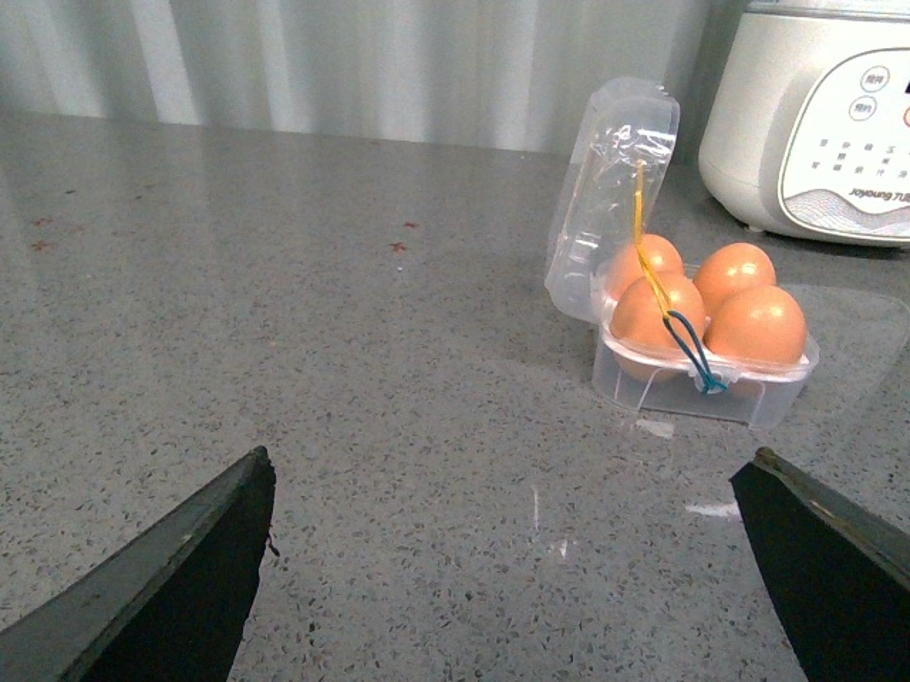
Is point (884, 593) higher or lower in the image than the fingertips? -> Lower.
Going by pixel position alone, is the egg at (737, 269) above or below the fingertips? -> Above.
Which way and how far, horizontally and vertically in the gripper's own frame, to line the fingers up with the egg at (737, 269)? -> 13.8 centimetres to the right and 4.0 centimetres down.
